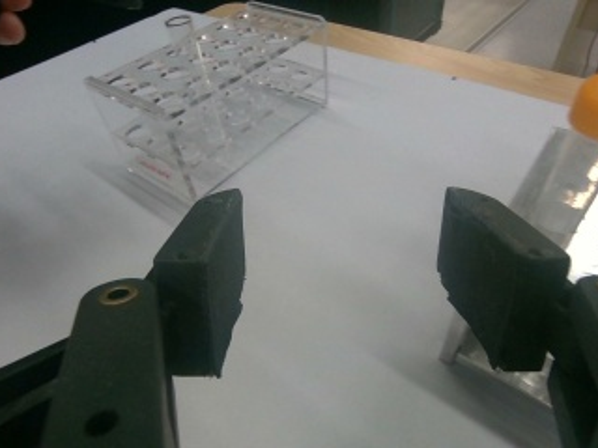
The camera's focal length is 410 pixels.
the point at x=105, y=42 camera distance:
49.1 centimetres
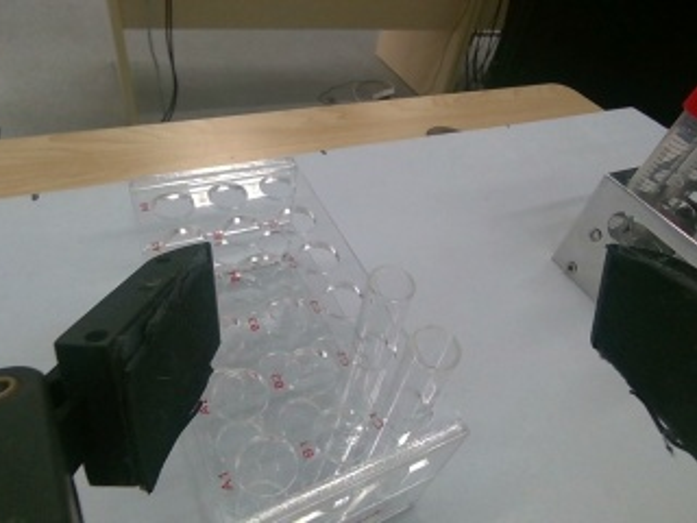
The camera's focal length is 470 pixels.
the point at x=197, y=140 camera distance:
40.2 centimetres
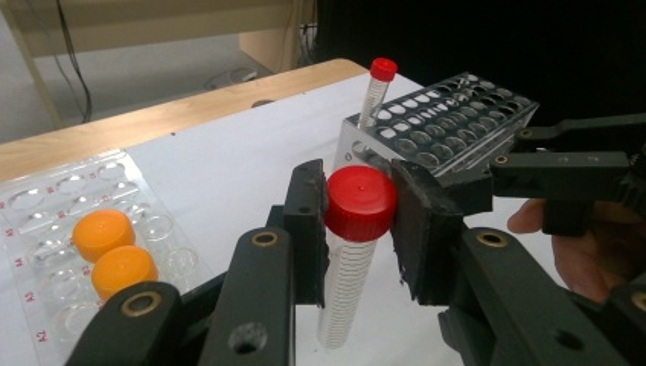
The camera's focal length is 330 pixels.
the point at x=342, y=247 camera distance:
10.3 centimetres
